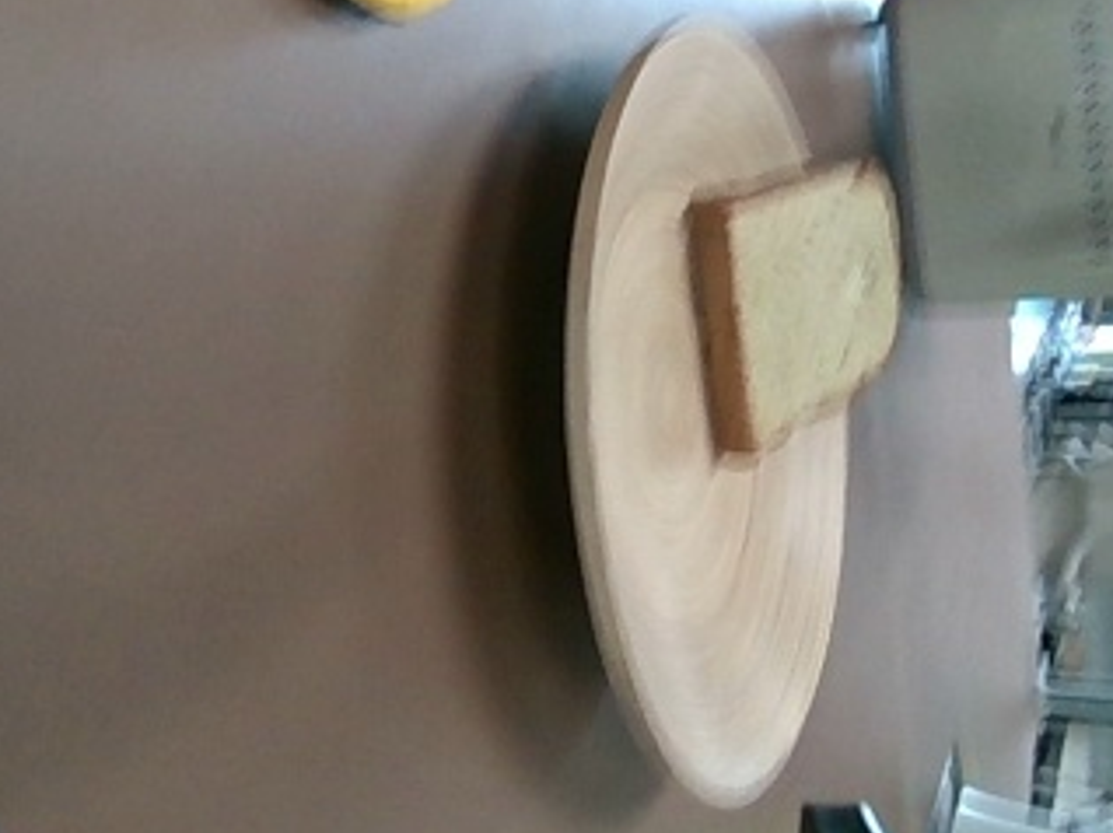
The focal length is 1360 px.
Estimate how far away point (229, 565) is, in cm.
32.9
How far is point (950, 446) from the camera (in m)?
1.182
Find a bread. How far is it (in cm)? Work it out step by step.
Location: (796, 257)
Edge pixels: (786, 179), (815, 415)
Span in pixels = √((815 - 786)² + (415 - 179)²) = 238 px
Real span ≈ 10.8 cm
Distance from the camera = focal length × real span / span in pixels = 1360 × 10.8 / 238 = 61.7 cm
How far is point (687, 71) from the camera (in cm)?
51.1
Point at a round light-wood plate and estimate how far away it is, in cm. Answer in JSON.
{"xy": [708, 554], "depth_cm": 55.4}
